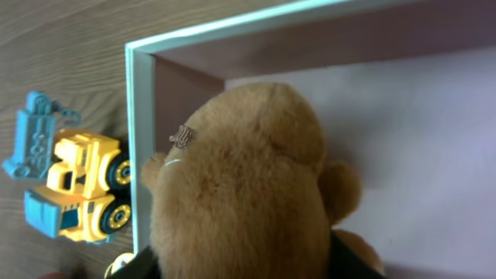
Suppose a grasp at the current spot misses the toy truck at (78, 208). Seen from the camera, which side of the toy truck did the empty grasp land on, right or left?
Right.
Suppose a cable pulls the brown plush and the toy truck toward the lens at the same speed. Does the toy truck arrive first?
No.
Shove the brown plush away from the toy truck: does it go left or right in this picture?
Right.
